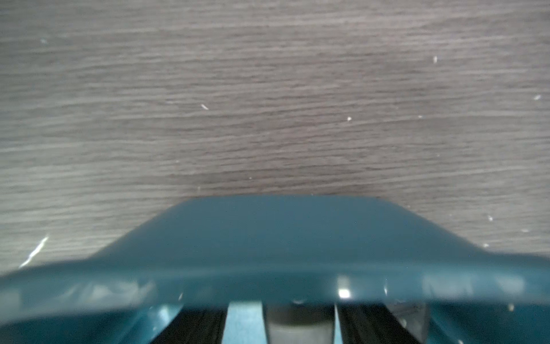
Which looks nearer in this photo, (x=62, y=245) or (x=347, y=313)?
(x=347, y=313)

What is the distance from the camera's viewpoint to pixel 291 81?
0.271 ft

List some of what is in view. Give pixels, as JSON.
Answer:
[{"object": "wall", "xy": [268, 261]}, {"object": "black car key", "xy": [298, 323]}]

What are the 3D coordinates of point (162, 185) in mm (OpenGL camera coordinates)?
(-54, -9, -90)

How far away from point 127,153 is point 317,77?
9.0 centimetres

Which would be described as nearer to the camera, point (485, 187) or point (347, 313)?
point (347, 313)

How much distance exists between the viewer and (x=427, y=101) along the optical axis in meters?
0.086

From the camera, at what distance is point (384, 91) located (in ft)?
0.277

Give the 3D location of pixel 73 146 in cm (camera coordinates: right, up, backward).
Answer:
(-9.1, 0.8, -8.5)

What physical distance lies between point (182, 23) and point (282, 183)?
7.5cm

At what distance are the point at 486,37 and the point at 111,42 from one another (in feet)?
0.514

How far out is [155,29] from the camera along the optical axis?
0.254 ft

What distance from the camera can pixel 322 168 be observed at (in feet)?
0.294

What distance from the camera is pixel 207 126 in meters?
0.085

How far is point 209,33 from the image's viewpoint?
78 mm

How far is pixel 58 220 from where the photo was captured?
0.091 metres

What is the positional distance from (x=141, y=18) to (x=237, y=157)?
0.064 meters
